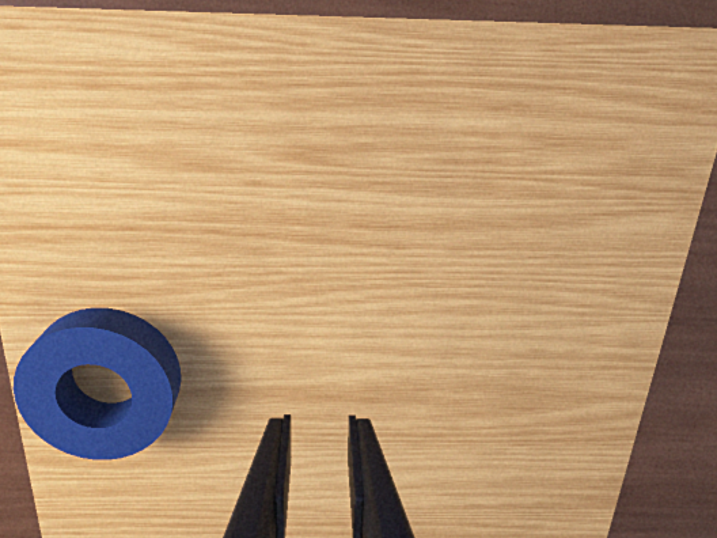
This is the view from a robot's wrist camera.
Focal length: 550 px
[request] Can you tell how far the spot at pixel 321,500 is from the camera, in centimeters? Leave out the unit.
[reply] 28.1
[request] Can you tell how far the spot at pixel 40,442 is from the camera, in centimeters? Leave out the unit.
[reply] 25.1
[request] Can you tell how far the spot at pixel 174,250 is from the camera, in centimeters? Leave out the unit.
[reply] 22.6
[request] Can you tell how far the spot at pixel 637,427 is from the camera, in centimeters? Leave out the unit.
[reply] 28.4
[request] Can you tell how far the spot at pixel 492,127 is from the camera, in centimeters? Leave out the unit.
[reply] 22.2
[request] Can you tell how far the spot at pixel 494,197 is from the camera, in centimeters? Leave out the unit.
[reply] 23.3
